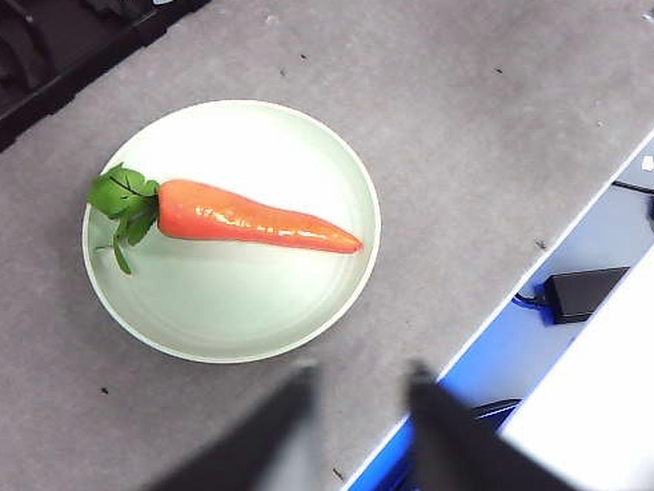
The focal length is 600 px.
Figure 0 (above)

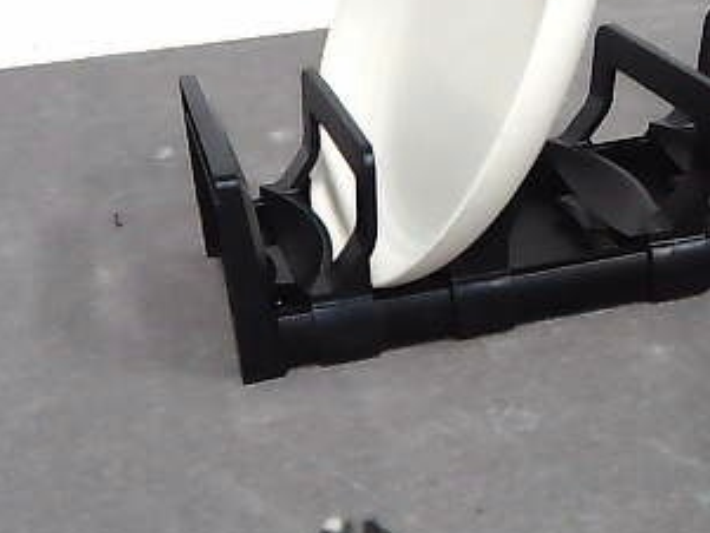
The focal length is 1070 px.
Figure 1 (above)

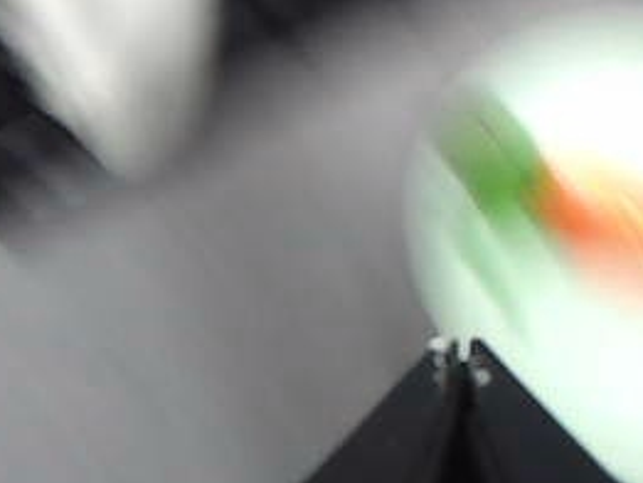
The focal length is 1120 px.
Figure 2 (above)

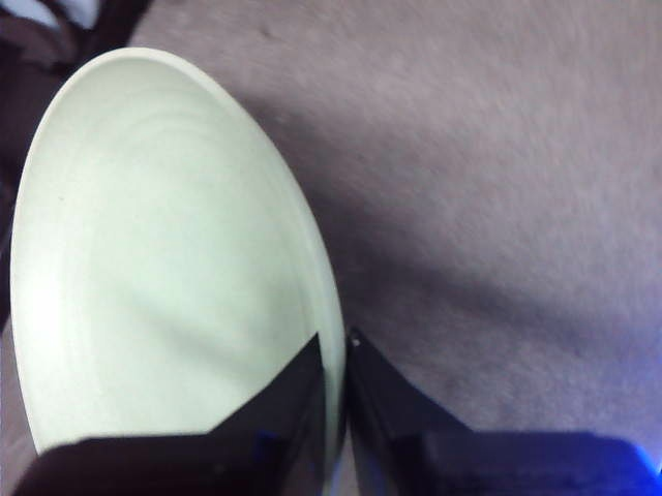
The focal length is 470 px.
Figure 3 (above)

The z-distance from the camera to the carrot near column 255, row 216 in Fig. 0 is 42 centimeters.
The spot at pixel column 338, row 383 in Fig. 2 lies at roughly 47 centimeters from the camera.
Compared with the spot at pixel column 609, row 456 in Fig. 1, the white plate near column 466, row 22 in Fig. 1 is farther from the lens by 8 centimeters.
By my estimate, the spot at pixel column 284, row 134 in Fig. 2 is 53 centimeters from the camera.
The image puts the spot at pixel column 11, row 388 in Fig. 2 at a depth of 49 centimeters.
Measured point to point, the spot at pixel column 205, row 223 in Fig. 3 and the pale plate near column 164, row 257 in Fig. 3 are 3 centimeters apart.
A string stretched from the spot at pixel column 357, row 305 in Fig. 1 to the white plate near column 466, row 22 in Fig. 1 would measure 12 centimeters.
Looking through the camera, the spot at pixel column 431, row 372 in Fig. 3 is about 21 centimeters away.
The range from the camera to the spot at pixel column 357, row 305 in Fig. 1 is 38 centimeters.
